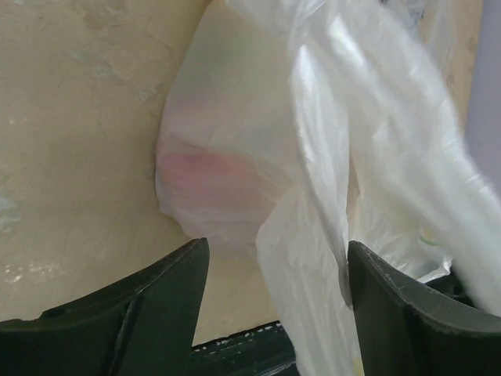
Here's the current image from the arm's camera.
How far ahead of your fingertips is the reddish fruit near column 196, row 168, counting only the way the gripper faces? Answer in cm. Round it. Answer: 11 cm
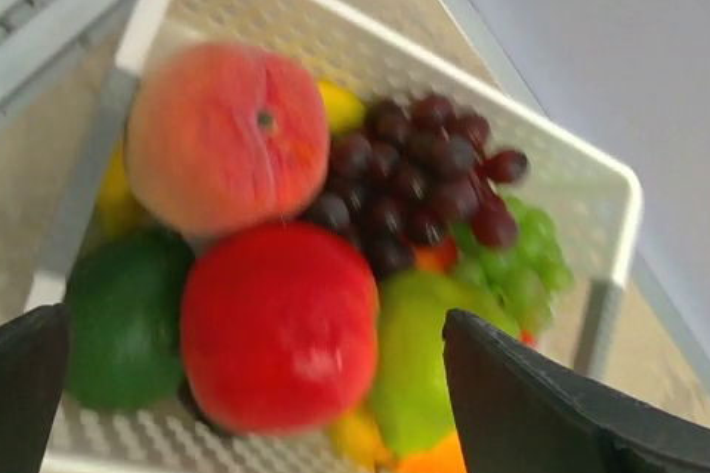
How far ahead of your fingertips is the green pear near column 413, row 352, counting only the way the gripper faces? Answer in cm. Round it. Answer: 5 cm
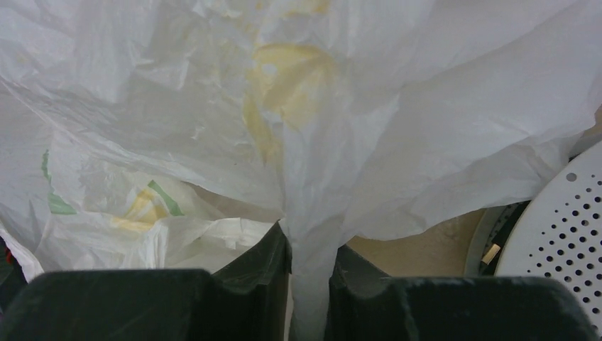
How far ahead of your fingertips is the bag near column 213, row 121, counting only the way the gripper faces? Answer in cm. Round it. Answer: 5 cm
